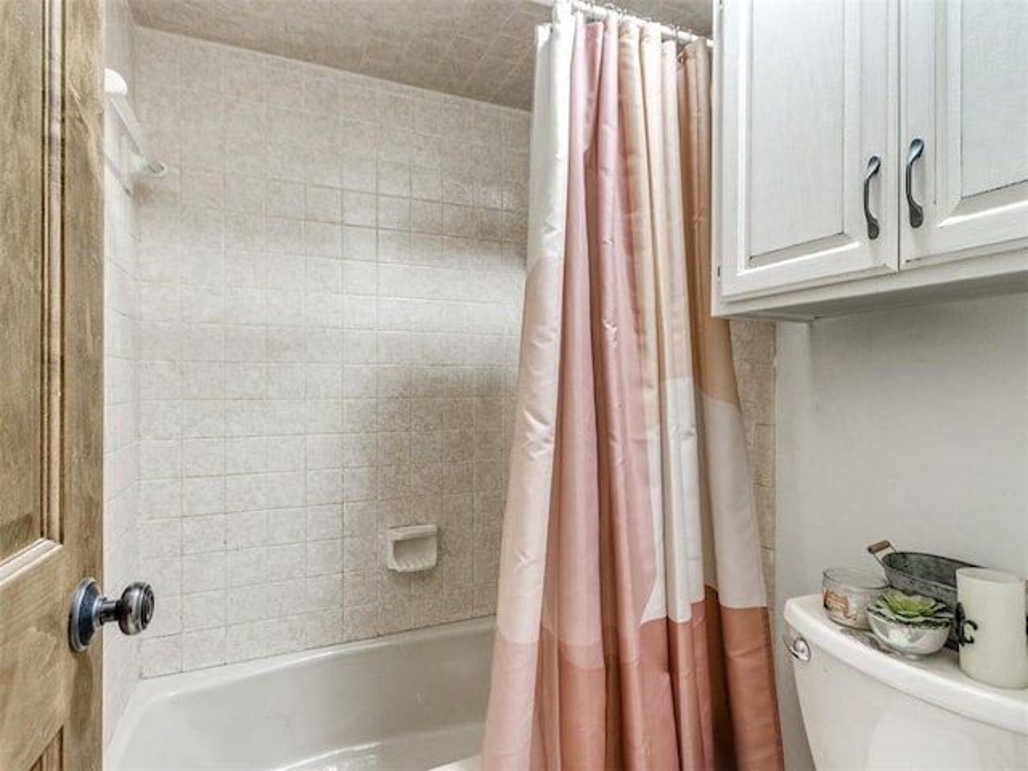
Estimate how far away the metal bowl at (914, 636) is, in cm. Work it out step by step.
Edges: (868, 623), (948, 637)
Physical size ~ 12.1 cm
Size in pixels = sqrt((948 - 868)**2 + (637 - 623)**2) = 81 px
Focal length ~ 570 px
Distance from the camera = focal length * physical size / size in pixels = 570 * 12.1 / 81 = 85.1 cm
